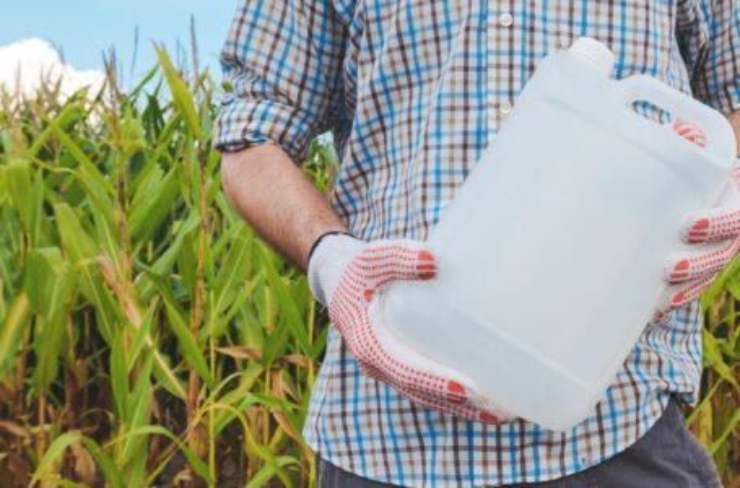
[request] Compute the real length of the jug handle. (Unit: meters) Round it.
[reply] End to end, the jug handle spans about 0.1 m.
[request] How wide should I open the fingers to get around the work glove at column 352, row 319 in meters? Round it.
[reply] The breadth of the work glove at column 352, row 319 is about 0.1 m.
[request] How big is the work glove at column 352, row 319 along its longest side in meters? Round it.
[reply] The object referred to as the work glove at column 352, row 319 is roughly 0.2 m long.
